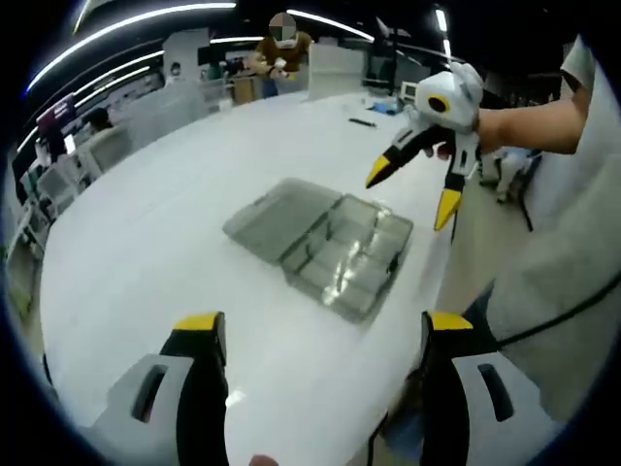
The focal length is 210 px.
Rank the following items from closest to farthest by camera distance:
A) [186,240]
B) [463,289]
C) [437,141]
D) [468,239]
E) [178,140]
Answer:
[437,141] → [186,240] → [178,140] → [463,289] → [468,239]

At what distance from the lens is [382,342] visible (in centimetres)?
20.5

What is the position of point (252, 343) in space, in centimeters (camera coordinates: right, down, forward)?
(-7.7, 13.5, 20.0)

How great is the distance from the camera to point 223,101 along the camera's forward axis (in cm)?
82.2

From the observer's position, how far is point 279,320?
223 mm

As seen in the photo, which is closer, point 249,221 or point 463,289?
point 249,221

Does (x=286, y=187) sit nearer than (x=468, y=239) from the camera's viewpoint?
Yes

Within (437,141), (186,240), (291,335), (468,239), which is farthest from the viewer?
(468,239)

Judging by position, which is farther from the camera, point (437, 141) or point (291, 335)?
point (437, 141)

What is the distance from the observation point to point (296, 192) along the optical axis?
373 millimetres

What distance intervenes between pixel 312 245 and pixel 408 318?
16.5 cm

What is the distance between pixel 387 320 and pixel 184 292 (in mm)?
275

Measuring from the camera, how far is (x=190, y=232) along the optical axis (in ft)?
1.028

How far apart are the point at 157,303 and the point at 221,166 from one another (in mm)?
371

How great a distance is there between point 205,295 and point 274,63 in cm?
158.9

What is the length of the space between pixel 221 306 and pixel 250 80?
4.583m

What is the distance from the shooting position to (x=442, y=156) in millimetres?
248

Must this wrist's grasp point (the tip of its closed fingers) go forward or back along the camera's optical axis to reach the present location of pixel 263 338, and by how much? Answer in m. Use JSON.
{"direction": "forward", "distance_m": 0.081}

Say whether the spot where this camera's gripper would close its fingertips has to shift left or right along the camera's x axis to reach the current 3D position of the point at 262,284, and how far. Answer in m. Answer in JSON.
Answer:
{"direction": "left", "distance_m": 0.073}

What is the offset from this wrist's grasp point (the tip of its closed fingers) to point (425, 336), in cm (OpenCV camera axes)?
(5.7, 0.6, -4.0)

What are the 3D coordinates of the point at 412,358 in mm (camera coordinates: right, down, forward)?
(110, 157, 187)

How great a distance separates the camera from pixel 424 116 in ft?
0.705

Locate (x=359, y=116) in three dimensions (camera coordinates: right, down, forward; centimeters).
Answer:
(17.7, -48.2, 81.8)

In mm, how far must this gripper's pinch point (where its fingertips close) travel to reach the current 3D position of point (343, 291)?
137

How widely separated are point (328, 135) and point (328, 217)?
430 millimetres

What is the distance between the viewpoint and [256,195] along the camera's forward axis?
0.388m

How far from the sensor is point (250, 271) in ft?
0.884
